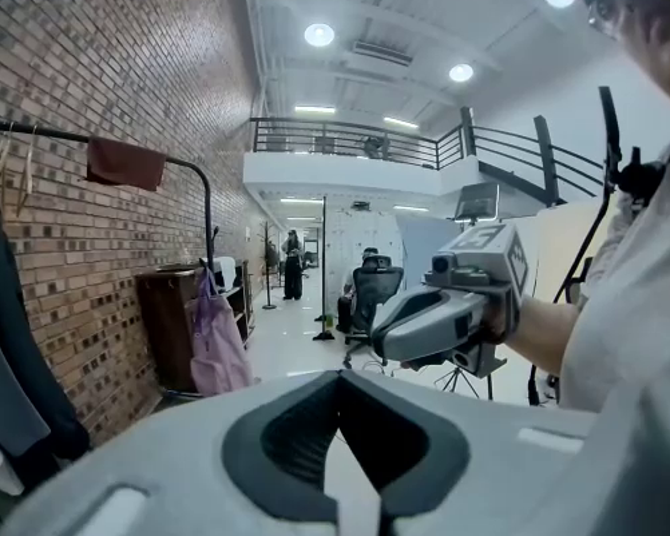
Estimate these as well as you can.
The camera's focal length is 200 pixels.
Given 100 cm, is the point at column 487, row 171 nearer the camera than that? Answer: No
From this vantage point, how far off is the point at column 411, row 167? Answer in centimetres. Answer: 415.7
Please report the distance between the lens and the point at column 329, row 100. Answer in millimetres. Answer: 4911
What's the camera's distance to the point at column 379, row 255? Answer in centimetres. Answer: 196.3
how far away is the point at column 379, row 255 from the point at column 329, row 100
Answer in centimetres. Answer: 561.0
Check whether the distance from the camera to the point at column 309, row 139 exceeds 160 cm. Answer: Yes
